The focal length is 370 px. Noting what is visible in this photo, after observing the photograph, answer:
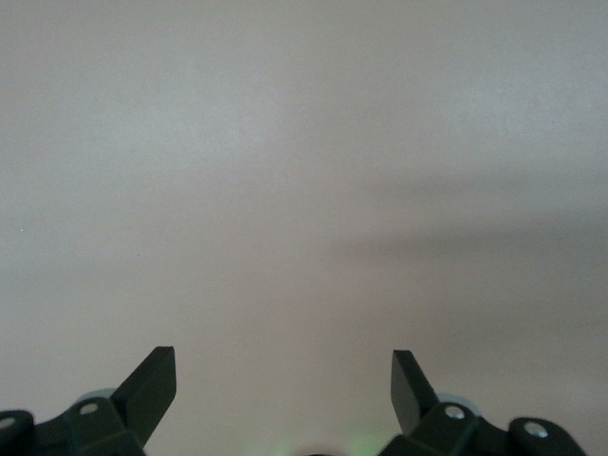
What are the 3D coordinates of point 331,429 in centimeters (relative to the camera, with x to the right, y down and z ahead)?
(4.4, 36.1, 66.8)

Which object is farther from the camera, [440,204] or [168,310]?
[168,310]

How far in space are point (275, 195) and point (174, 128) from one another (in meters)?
0.185

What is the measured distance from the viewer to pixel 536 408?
650mm

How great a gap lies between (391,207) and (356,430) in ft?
1.354

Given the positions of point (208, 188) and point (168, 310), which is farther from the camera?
point (168, 310)

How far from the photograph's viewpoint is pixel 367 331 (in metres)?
0.626

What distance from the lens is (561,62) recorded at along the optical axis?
1.745 feet

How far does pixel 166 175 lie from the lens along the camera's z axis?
0.577 metres

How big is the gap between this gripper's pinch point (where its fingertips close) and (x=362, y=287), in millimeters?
457

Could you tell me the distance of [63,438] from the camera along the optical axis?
3.87 inches

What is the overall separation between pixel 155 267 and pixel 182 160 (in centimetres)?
18.4

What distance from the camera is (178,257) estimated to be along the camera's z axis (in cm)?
60.5

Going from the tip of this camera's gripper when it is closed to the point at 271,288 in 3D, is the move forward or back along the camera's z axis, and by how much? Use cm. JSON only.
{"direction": "forward", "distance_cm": 44.8}

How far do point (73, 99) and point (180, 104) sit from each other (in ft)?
0.541

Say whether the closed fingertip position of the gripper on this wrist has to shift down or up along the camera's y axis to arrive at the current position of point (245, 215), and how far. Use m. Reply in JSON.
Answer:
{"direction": "up", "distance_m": 0.089}

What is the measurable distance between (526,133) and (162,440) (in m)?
0.816

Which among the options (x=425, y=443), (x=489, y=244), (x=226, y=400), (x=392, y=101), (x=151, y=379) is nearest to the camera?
(x=425, y=443)

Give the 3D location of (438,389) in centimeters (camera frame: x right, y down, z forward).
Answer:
(23.2, 27.7, 64.7)

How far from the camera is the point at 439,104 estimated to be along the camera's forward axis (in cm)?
54.7

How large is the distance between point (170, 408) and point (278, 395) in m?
0.201

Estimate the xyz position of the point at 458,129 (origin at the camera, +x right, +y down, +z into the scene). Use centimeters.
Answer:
(22.9, -15.5, 55.4)

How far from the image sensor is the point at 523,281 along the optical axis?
60.3 centimetres

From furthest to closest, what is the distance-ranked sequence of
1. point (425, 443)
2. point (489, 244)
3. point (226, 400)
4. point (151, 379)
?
1. point (226, 400)
2. point (489, 244)
3. point (151, 379)
4. point (425, 443)

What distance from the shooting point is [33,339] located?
0.641m

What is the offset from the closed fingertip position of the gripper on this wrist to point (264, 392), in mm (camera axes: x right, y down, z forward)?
(-65, 225, 490)

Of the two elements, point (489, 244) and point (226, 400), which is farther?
point (226, 400)
